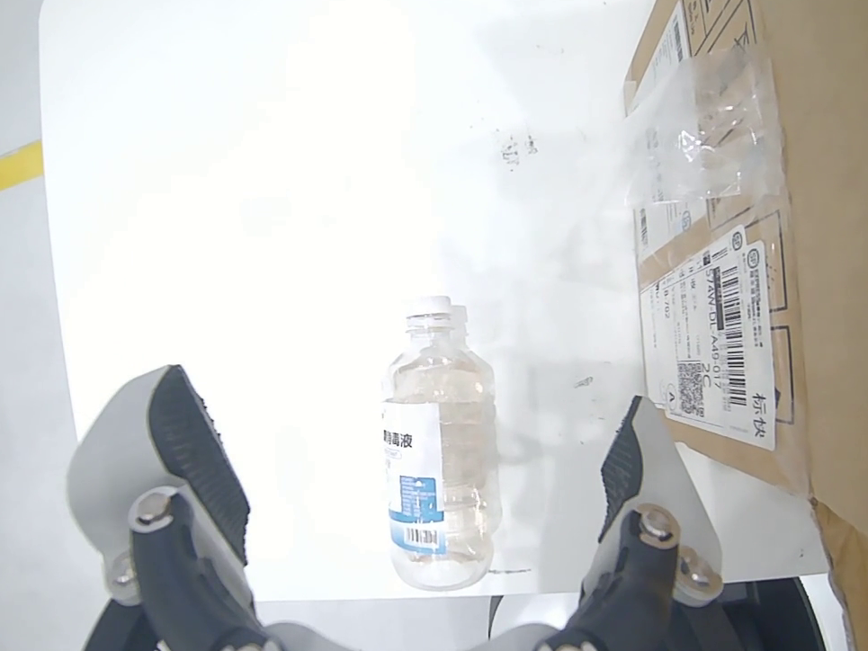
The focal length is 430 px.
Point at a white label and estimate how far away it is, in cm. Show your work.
Location: (707, 346)
Opposite edges: (700, 252), (713, 431)
Size in pixels = √((713 - 700)² + (431 - 252)²) = 179 px
True size ≈ 8.0 cm
Distance = focal length × true size / size in pixels = 430 × 8.0 / 179 = 19.2 cm
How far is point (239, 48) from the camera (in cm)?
32.9
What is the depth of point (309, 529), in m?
0.341
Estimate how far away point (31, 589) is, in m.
1.215
